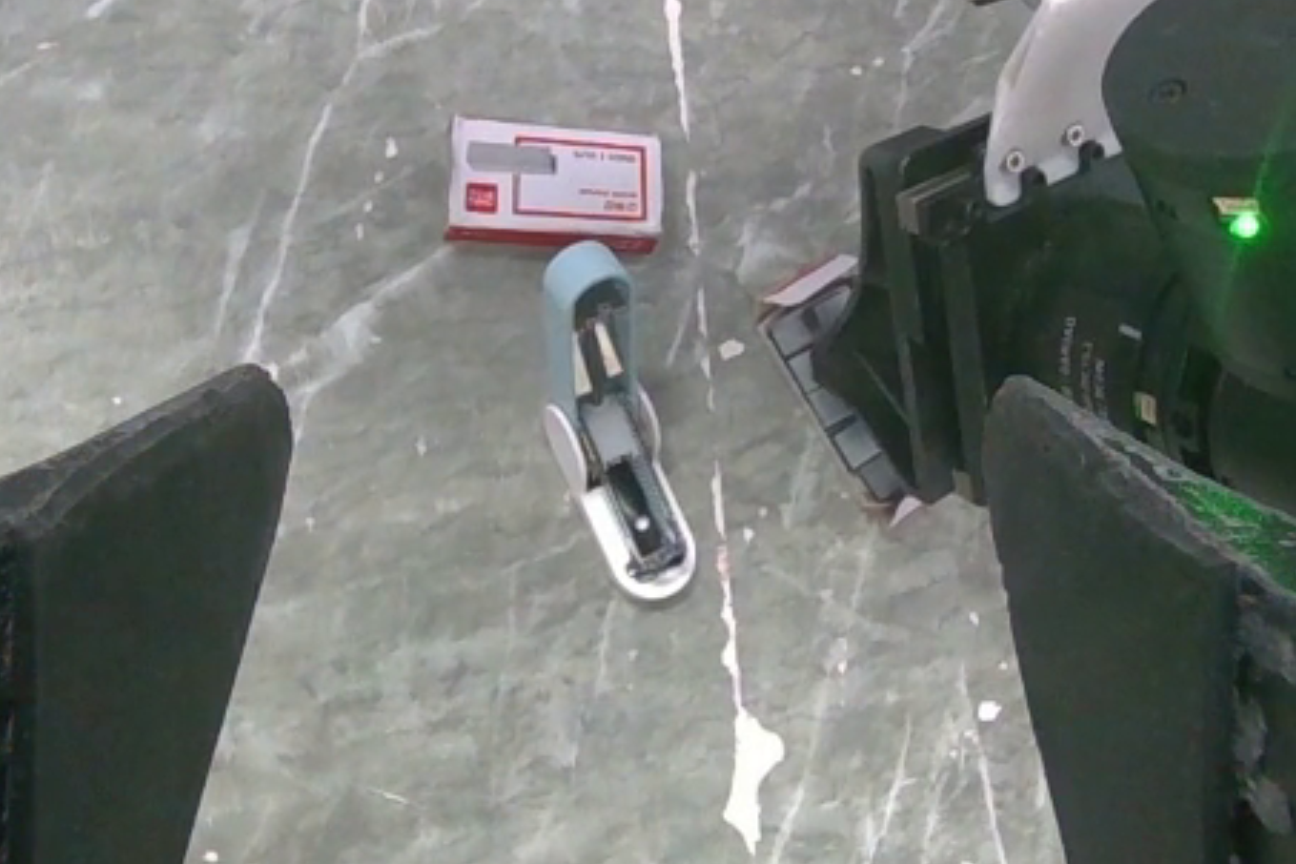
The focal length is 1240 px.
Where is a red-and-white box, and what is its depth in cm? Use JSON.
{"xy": [553, 187], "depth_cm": 39.6}
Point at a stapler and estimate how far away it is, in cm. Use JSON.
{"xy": [605, 419], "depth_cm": 37.2}
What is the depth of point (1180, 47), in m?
0.205
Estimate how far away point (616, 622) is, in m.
0.372
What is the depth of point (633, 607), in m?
0.375
